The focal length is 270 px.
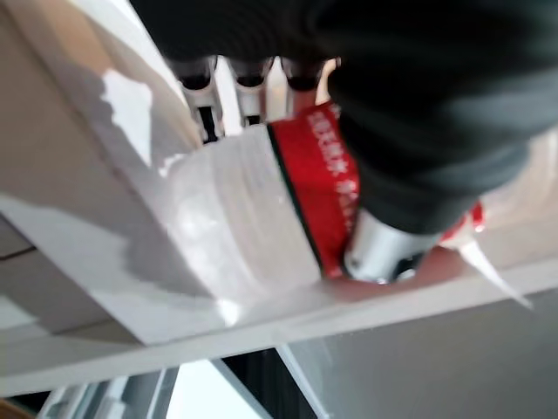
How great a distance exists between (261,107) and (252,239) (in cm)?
7.6

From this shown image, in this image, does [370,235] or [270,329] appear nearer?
[370,235]

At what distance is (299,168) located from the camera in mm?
90

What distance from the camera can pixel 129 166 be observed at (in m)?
0.089

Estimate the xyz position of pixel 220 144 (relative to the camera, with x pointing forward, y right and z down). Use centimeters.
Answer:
(9.9, -2.4, -2.9)

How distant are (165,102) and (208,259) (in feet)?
0.284

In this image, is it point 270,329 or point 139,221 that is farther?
point 270,329

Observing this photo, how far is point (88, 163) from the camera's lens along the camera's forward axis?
8.2cm

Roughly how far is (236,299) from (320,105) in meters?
0.078

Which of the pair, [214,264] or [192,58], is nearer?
[192,58]

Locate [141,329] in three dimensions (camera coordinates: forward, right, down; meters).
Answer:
(0.116, -0.061, 0.044)

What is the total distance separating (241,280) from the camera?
100 millimetres

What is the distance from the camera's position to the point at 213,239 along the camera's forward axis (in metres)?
0.097

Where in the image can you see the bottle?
(244, 209)

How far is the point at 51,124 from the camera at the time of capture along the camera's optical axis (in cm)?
7.6

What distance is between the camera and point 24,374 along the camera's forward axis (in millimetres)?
128

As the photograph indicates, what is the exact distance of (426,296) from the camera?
101 mm

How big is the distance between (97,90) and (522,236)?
157 millimetres
